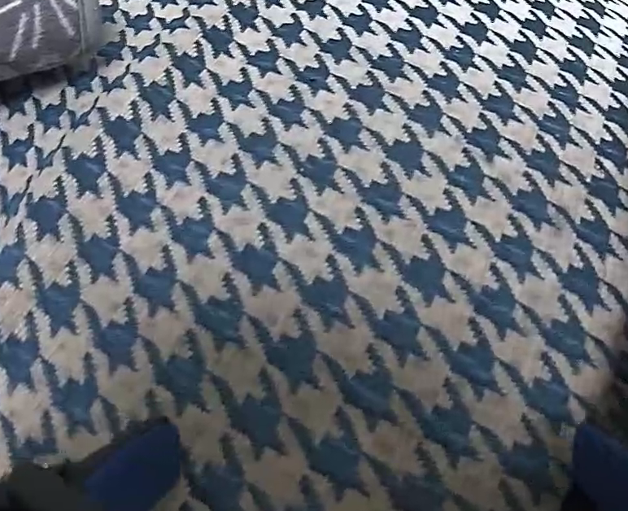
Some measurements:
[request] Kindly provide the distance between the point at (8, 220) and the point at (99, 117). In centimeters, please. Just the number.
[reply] 5.3
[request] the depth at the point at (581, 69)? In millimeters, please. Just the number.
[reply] 253
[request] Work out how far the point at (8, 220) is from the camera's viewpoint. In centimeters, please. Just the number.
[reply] 20.4
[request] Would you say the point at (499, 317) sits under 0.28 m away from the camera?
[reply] yep
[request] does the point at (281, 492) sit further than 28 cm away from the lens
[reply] nope
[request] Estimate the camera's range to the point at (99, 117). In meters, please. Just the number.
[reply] 0.224
